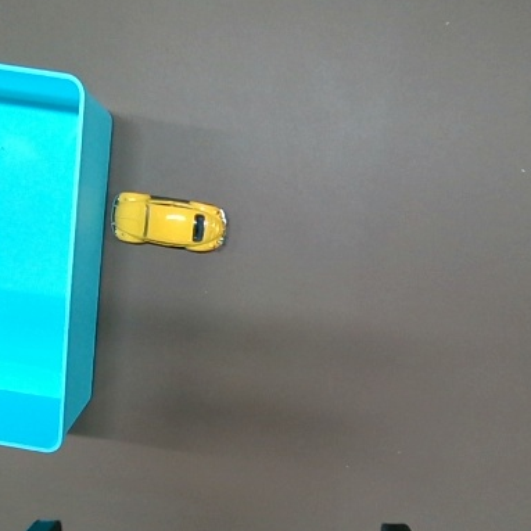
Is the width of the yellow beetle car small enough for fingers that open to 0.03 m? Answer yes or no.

no

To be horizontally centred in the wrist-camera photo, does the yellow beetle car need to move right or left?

right

